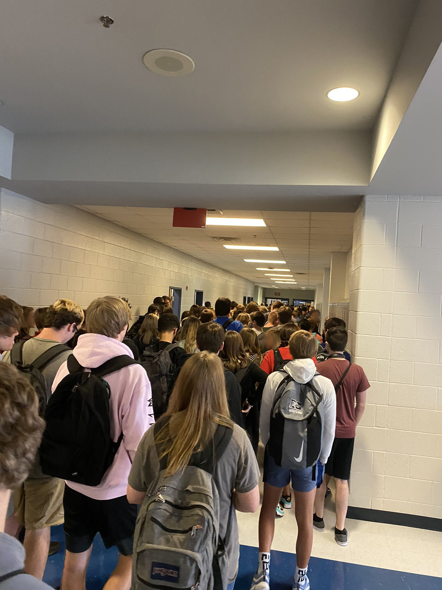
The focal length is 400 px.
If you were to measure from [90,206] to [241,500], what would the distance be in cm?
470

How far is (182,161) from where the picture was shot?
3.20m

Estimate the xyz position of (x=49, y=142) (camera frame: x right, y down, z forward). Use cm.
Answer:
(-147, -130, 338)

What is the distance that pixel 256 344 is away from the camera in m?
3.40

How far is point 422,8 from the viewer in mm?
1524

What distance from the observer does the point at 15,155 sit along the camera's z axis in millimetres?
3459

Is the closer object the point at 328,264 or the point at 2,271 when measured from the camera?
the point at 2,271

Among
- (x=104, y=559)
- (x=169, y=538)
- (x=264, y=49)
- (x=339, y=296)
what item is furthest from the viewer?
(x=339, y=296)

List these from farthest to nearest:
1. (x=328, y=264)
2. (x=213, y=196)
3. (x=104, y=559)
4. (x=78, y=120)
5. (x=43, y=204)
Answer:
(x=328, y=264) > (x=43, y=204) > (x=213, y=196) > (x=78, y=120) > (x=104, y=559)

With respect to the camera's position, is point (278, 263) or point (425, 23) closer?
point (425, 23)

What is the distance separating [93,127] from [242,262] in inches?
347

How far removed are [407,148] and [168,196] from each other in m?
2.19

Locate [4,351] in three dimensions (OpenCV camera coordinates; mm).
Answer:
(-1164, 301, 2133)

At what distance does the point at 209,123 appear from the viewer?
297 cm

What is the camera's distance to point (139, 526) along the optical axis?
1.31 meters

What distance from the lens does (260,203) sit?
379 cm

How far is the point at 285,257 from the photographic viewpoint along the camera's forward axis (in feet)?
32.5

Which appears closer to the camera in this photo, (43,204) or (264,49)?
(264,49)

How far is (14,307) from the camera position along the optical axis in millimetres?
2111

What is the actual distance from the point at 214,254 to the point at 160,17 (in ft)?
28.4

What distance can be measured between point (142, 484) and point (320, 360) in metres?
2.30

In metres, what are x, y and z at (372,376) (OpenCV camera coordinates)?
(1.23, 0.67, 3.23)

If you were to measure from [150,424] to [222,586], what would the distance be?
0.79m
